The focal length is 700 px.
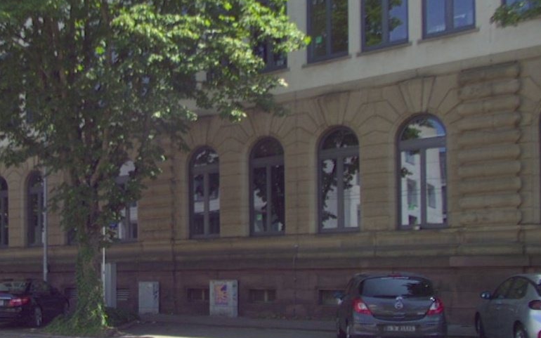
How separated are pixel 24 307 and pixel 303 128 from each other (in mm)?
9388

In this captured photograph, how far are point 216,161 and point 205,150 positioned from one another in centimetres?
203

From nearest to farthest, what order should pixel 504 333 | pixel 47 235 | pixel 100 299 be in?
1. pixel 504 333
2. pixel 100 299
3. pixel 47 235

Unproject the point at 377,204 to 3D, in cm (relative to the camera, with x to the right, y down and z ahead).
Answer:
(276, 97, 2004)

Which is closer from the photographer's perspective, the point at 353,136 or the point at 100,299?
the point at 100,299

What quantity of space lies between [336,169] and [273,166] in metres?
2.24

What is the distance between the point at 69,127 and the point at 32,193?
11.6 metres

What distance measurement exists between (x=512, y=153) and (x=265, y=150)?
23.1 feet

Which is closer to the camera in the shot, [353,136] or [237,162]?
[353,136]

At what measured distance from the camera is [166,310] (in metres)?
22.3

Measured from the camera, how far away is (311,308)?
66.5 feet

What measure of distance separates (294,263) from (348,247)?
1.59 m

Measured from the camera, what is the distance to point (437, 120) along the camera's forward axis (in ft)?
64.8

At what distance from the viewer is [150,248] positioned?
2319cm

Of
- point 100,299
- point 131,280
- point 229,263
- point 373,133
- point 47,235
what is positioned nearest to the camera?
point 100,299

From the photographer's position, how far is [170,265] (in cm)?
2259

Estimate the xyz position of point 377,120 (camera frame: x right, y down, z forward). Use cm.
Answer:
(273, -120, 2033)

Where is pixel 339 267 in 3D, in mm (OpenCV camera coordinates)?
(1813, 2637, 20049)

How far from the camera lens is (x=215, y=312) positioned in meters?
21.2

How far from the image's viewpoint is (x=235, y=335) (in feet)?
61.3

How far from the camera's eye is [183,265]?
22.5 metres

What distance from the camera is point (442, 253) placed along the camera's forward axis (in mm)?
19039

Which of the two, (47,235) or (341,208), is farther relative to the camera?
(47,235)
